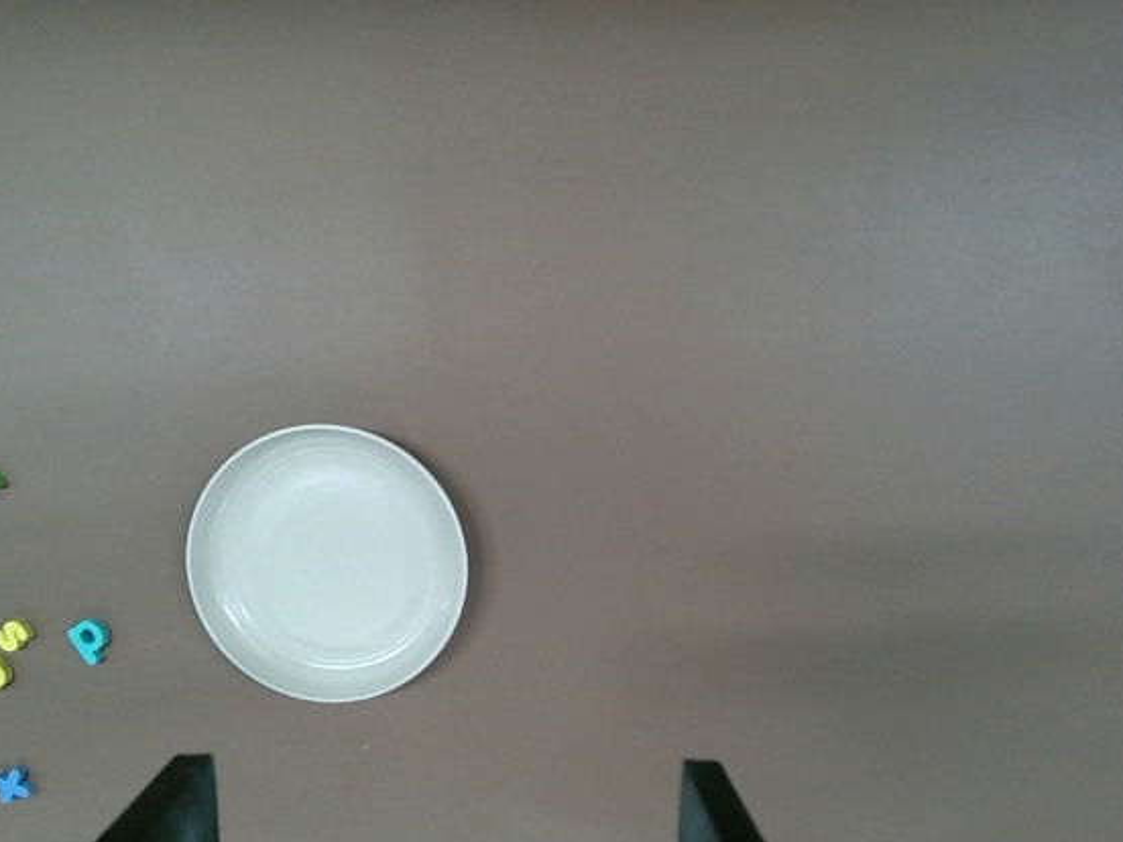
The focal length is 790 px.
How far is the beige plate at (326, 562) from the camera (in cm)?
55.7
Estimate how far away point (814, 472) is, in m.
0.546
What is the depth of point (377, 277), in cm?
54.2
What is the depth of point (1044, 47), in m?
0.503
